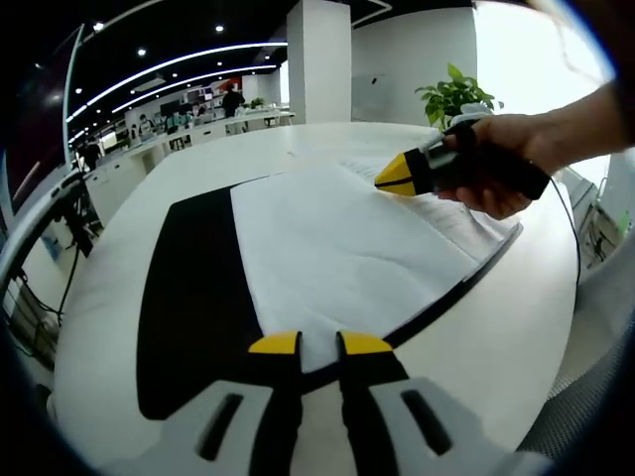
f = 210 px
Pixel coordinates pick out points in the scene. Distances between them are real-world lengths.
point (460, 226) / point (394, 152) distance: 14.1 inches
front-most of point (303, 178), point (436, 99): point (303, 178)
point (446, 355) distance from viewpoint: 4.1 inches
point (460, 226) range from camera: 7.8 inches
